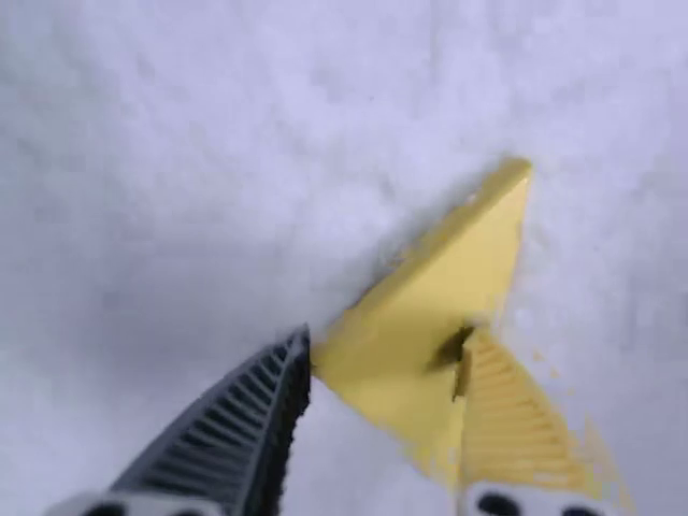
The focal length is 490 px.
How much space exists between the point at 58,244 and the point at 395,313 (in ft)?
0.26

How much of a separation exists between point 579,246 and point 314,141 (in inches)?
2.60

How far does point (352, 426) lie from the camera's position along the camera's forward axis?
0.14 meters

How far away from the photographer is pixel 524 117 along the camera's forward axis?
0.10 metres

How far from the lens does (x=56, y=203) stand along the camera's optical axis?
0.11 m

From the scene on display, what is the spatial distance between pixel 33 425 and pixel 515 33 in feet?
0.53

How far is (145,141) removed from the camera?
0.337ft

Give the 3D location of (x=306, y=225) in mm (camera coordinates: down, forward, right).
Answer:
(-6, 110, -6)

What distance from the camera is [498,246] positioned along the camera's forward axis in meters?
0.11

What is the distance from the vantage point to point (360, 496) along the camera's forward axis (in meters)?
0.15

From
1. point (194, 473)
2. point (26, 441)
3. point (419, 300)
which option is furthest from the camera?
point (26, 441)

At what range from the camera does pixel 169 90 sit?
0.320 feet

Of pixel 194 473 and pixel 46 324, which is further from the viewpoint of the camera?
pixel 46 324

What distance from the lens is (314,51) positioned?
0.09 meters

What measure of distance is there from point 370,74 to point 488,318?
0.07 metres

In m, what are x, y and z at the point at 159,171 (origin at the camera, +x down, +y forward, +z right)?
(-0.017, 0.106, -0.037)

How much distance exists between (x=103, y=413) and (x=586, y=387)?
5.30 inches

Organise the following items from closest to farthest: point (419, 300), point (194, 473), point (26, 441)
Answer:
1. point (194, 473)
2. point (419, 300)
3. point (26, 441)

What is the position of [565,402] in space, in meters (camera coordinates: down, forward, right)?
(0.042, 0.137, 0.065)

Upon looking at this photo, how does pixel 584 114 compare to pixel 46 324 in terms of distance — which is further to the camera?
pixel 46 324

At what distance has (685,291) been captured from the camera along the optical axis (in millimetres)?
119

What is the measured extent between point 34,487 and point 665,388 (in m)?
0.19

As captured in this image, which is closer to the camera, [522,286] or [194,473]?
[194,473]
